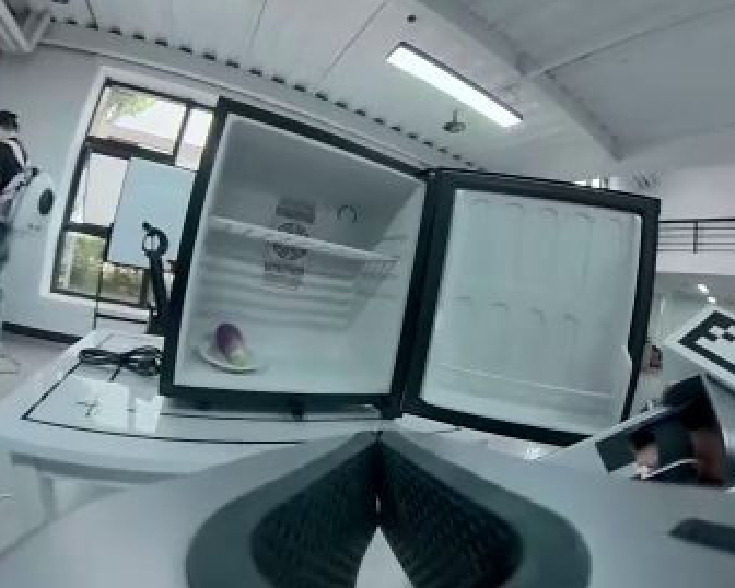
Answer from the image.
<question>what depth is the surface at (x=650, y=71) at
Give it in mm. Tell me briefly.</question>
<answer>The depth of the surface at (x=650, y=71) is 1684mm.</answer>
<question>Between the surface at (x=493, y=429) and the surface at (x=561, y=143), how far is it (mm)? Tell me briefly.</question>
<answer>Straight-line distance, the surface at (x=561, y=143) to the surface at (x=493, y=429): 3688mm.</answer>
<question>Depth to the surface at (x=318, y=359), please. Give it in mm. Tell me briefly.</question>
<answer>The camera is separated from the surface at (x=318, y=359) by 753mm.</answer>
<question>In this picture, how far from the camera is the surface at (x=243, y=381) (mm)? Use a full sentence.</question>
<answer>In this image, the depth of the surface at (x=243, y=381) is roughly 525mm.</answer>
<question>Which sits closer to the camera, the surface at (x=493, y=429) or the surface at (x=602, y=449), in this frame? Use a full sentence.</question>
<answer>Of the surface at (x=493, y=429) and the surface at (x=602, y=449), nearest the camera position is the surface at (x=602, y=449).</answer>
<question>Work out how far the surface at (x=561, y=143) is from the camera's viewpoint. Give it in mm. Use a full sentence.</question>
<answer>From where the picture was taken, the surface at (x=561, y=143) is about 3082mm away.</answer>
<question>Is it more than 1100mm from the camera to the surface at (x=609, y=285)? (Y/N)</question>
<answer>N</answer>
